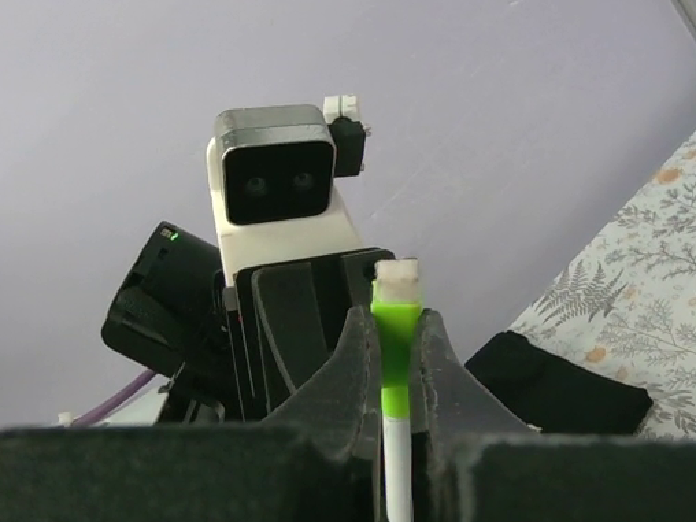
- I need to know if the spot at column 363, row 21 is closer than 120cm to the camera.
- Yes
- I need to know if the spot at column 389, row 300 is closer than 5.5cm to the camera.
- No
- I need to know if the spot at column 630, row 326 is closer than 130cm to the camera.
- Yes
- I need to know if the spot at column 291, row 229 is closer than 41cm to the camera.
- Yes
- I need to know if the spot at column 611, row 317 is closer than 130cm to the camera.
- Yes
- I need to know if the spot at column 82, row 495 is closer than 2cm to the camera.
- No
